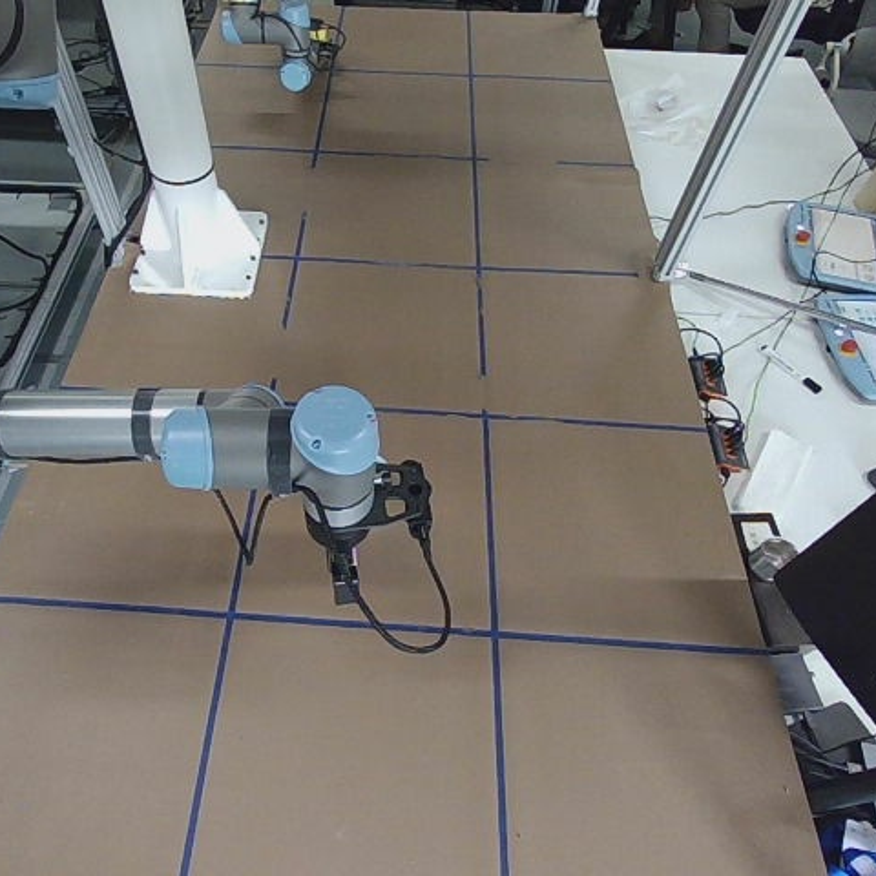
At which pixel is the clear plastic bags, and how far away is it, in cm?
(663, 115), 195.3 cm
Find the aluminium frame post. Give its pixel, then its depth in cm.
(776, 30), 101.5 cm
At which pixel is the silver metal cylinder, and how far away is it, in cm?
(765, 561), 108.0 cm
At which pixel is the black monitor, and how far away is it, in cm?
(871, 586), 82.3 cm
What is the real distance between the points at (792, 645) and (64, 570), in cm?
114.3
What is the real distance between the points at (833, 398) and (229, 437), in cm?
136.1
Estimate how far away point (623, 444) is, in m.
1.203
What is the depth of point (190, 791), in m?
0.889
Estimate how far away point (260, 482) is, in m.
0.606
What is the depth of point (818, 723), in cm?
102.1
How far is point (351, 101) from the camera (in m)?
1.856
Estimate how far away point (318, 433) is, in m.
0.572
